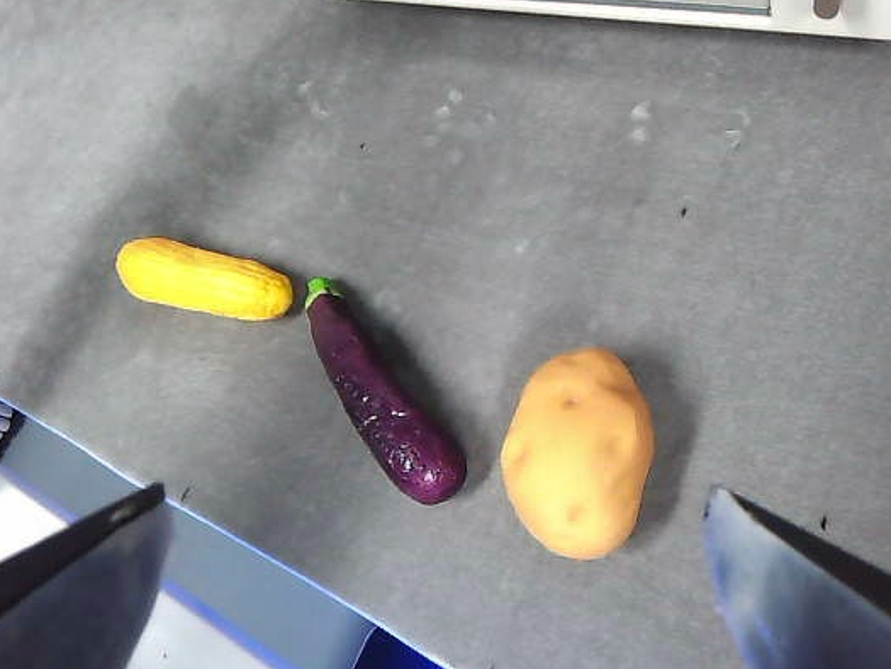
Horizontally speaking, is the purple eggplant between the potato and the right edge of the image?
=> no
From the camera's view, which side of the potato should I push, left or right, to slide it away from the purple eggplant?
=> left
